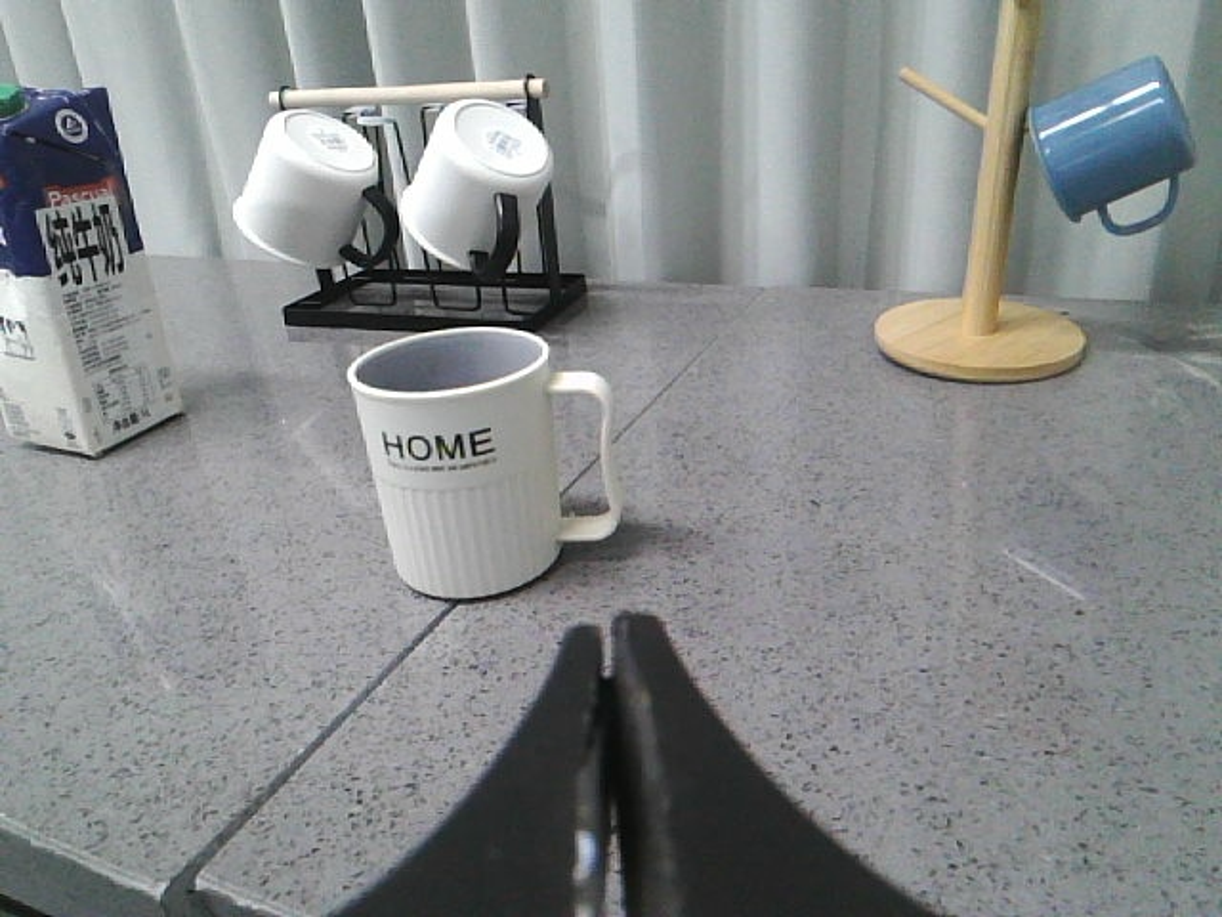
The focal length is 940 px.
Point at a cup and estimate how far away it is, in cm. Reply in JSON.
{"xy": [451, 402], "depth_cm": 35.5}
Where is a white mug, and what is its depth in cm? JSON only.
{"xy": [312, 182], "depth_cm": 68.0}
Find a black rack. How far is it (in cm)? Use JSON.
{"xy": [384, 297], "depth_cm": 80.4}
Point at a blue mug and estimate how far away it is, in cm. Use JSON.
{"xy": [1114, 138], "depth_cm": 52.6}
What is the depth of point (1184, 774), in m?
0.290
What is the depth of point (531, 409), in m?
0.375
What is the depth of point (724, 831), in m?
0.070
